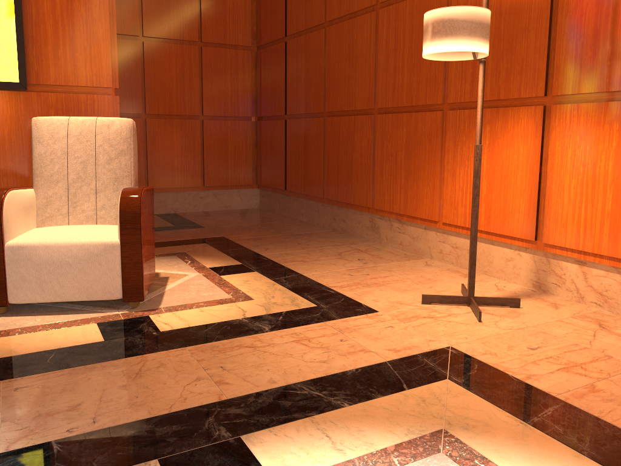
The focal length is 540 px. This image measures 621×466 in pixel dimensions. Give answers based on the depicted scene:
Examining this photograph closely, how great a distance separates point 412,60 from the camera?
151 inches

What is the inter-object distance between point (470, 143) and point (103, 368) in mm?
2487

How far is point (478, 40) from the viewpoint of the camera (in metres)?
2.37

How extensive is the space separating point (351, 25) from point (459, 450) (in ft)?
12.3

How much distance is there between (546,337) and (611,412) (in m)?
0.65

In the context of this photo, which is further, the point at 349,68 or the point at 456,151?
the point at 349,68

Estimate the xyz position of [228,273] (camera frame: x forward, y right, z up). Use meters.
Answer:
(3.40, -0.52, -0.40)

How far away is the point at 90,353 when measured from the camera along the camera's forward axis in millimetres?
2145

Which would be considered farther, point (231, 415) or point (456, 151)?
point (456, 151)

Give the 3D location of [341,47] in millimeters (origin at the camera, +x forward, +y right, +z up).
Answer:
(4652, 270, 1418)

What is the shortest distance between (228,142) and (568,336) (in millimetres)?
4578

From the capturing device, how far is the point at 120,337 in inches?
91.2

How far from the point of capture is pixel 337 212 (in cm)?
497

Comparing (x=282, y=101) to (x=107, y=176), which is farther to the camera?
(x=282, y=101)

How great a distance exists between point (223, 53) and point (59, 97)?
2.96 metres

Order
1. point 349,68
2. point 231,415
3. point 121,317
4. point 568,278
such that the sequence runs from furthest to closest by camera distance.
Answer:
point 349,68 → point 568,278 → point 121,317 → point 231,415

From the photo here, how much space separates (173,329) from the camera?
242 cm

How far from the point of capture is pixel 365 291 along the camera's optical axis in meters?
3.04

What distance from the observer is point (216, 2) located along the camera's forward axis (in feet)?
19.5

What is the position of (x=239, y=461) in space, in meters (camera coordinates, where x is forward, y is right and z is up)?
(1.44, -0.19, -0.67)

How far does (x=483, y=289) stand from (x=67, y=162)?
2443 mm

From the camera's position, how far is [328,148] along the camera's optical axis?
4.95 meters

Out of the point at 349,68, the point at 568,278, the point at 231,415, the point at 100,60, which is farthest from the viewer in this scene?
the point at 349,68
